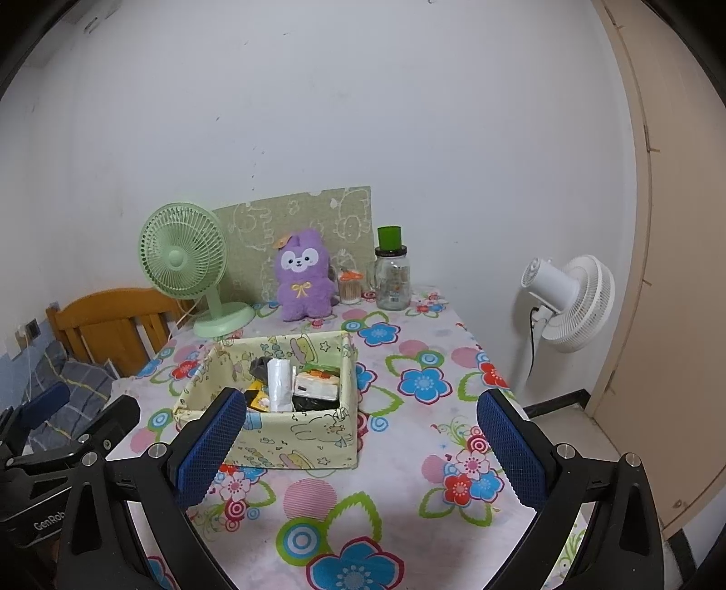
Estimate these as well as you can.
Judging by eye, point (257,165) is 24.1 inches from the camera.
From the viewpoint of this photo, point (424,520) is 8.3 inches away.
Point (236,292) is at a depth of 29.6 inches.
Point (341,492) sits 9.9 inches from the camera.
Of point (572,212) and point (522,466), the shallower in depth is point (522,466).
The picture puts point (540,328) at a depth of 26.2 inches.
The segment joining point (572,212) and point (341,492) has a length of 39.1 inches.
